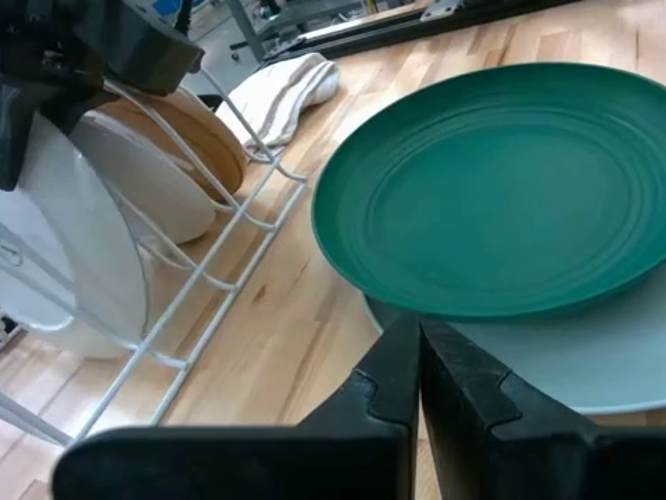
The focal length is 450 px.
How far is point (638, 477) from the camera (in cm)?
3.6
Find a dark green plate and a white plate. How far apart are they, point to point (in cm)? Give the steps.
Dark green plate: pixel (519, 188), depth ~ 32.2 cm
White plate: pixel (140, 171), depth ~ 33.1 cm
Gap in the image plane ~ 27.8 cm
Depth gap = 33.1 - 32.2 = 0.9 cm
Distance = sqrt(gap in the image plane**2 + depth gap**2) = sqrt(27.8**2 + 0.9**2) = 27.8 cm
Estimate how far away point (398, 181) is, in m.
0.364
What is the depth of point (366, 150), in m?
0.371
